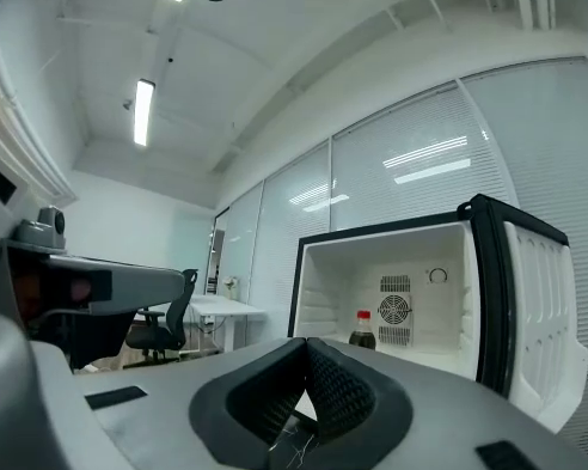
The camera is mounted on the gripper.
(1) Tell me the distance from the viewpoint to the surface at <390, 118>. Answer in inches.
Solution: Roughly 43.0 inches
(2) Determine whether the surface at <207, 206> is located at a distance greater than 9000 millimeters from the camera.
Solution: No
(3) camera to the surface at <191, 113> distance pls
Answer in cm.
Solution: Roughly 240.5 centimeters
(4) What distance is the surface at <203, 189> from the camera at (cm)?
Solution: Roughly 381.9 centimeters
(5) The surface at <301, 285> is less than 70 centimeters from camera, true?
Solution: Yes
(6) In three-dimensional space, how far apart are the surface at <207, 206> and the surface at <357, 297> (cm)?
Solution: Roughly 400.0 centimeters
